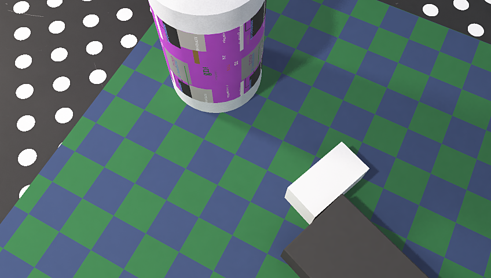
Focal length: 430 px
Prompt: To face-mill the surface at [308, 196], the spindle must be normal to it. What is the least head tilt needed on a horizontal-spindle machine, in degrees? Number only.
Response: 90

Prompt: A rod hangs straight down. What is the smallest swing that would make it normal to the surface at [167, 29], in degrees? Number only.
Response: 90

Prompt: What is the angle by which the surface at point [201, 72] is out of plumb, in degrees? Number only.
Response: 0

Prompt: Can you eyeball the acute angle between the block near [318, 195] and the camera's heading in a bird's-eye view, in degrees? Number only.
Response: 49

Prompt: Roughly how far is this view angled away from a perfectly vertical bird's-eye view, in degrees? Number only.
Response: 24

